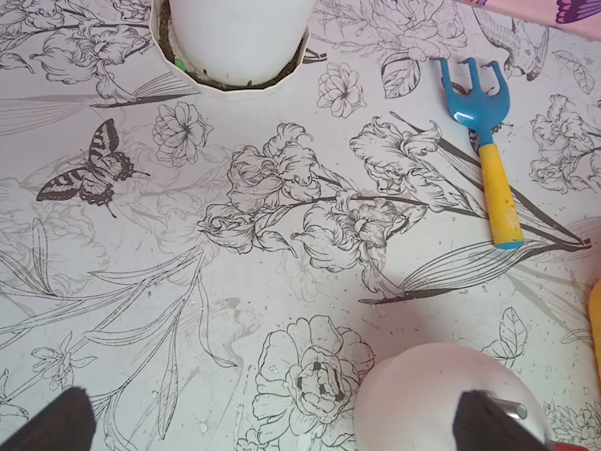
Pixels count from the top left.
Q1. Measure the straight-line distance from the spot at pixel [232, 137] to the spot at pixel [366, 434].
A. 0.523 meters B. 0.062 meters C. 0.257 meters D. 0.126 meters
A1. C

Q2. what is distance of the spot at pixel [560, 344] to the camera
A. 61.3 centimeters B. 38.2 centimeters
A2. B

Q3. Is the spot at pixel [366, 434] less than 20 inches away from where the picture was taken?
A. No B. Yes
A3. B

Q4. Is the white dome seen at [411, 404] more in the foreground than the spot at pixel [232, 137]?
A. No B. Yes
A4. B

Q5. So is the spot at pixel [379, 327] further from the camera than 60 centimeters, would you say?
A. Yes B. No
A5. B

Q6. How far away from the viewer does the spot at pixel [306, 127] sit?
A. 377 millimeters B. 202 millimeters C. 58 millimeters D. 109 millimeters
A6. A

